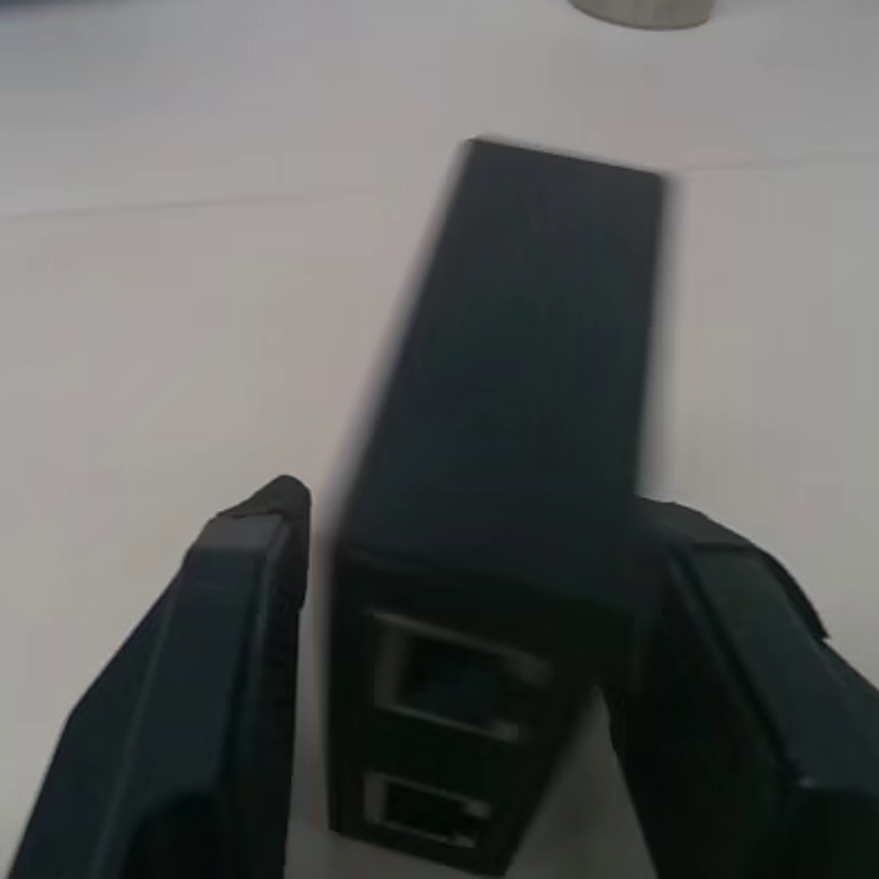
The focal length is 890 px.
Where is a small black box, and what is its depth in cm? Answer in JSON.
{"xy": [487, 602], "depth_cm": 6.4}
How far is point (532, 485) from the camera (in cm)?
6.8
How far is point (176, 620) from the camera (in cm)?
7.3
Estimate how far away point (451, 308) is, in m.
0.081
